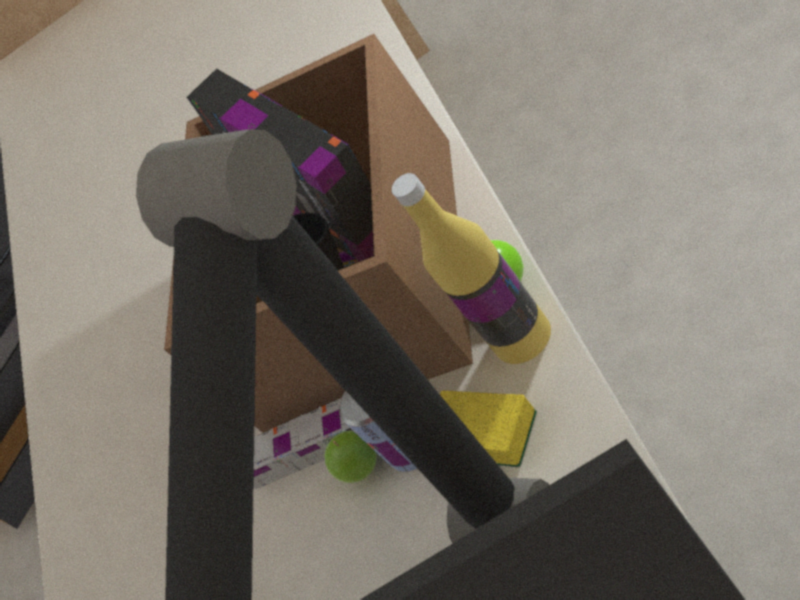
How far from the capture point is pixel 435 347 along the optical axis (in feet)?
4.725

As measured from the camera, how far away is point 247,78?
6.811ft

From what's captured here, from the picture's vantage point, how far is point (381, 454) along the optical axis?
1396mm

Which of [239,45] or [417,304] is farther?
[239,45]

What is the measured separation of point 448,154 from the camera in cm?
169.5

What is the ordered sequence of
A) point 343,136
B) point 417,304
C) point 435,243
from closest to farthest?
1. point 435,243
2. point 417,304
3. point 343,136

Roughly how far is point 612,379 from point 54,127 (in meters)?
1.157

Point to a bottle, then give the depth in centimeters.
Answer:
(475,277), 131.2 centimeters

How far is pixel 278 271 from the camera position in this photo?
2.942 feet

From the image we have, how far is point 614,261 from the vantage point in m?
2.253

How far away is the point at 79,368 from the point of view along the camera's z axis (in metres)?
1.848

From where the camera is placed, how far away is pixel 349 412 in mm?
1354

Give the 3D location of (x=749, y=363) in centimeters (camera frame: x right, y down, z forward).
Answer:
(57.9, 10.5, 199.1)

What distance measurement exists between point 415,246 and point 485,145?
122.9 centimetres

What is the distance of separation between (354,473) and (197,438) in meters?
0.615

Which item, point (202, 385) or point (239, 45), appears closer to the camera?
point (202, 385)

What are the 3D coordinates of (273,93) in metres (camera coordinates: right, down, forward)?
(-0.171, -0.279, 1.625)

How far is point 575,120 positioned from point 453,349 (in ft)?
3.926
